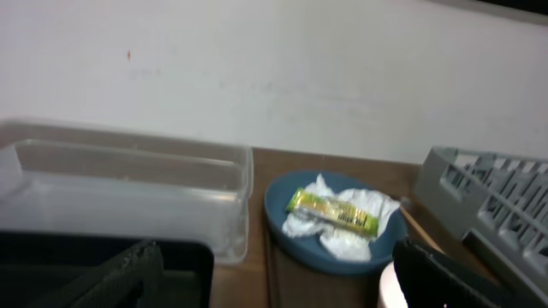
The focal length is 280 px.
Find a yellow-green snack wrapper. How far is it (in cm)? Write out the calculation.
Position in the image: (336, 210)
Edges: (292, 198), (377, 225)
Size in the image = sqrt((377 - 292)**2 + (225 - 198)**2) = 89 px
Real size ~ 13.0 cm
Depth = focal length * real size / size in the image = 280 * 13.0 / 89 = 40.9 cm
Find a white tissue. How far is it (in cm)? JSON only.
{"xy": [343, 243], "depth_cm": 38.1}
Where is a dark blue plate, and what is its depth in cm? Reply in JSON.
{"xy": [305, 248], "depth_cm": 33.1}
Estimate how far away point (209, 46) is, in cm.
53.2
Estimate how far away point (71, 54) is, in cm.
51.0
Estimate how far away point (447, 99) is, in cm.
64.4
